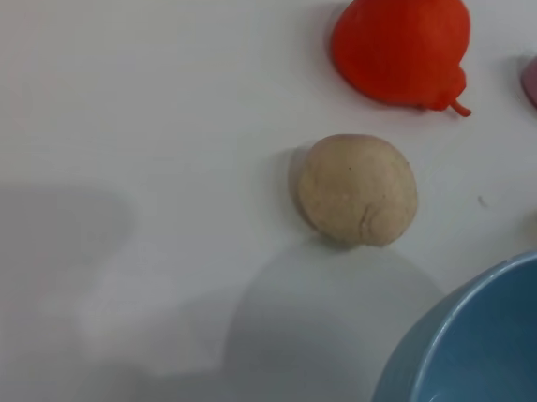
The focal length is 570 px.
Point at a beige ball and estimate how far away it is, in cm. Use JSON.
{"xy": [356, 186], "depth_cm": 27.9}
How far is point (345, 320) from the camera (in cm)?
28.9
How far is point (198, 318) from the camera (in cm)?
26.3
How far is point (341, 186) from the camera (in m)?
0.281
